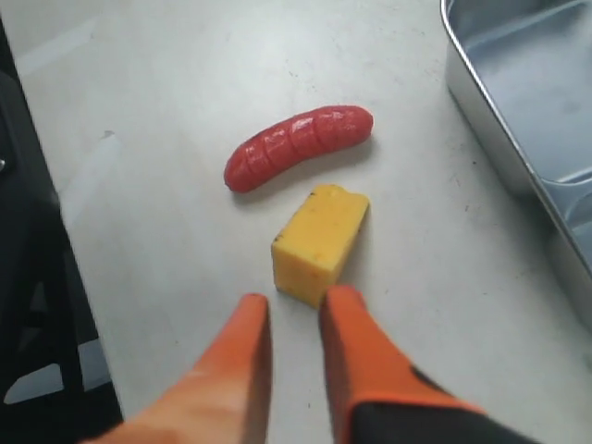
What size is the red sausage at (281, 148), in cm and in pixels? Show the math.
Physical size ≈ 9.6 cm
Edges: (224, 174), (368, 111)
Size in pixels = √((368 − 224)² + (174 − 111)²) = 157 px
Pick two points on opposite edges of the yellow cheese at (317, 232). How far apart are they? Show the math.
Physical size ≈ 7.2 cm
Edges: (289, 295), (339, 187)
Size in pixels = √((339 − 289)² + (295 − 187)²) = 119 px
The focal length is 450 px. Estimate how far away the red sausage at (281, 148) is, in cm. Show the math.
Depth = focal length × physical size / size in pixels = 450 × 9.6 / 157 = 27.5 cm
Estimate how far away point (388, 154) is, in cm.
28.6
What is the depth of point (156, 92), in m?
0.329
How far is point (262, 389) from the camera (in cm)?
9.4
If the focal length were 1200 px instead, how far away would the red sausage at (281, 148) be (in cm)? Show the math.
Depth = focal length × physical size / size in pixels = 1200 × 9.6 / 157 = 73.4 cm
